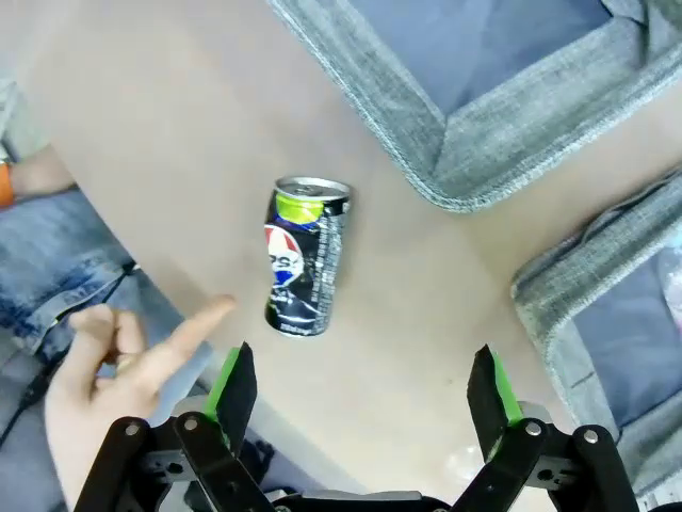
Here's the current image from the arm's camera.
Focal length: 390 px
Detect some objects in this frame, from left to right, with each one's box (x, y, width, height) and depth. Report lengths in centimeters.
1. black soda can: [264, 177, 87, 159]; 24.2 cm
2. gray fabric storage bin: [270, 0, 412, 212]; 23.0 cm
3. gray fabric storage bin: [512, 167, 170, 339]; 27.2 cm
4. clear plastic packaging: [659, 230, 23, 100]; 24.3 cm

